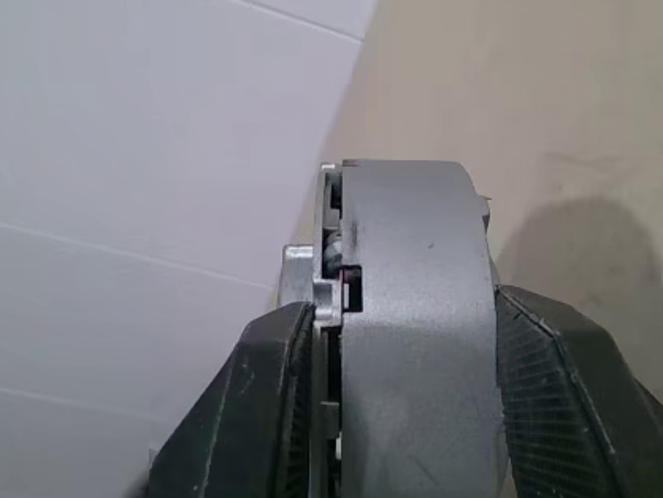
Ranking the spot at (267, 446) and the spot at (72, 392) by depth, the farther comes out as the spot at (72, 392).
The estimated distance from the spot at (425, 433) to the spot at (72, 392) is 89.7 cm.
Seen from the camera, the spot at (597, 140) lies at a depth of 16.8 cm.
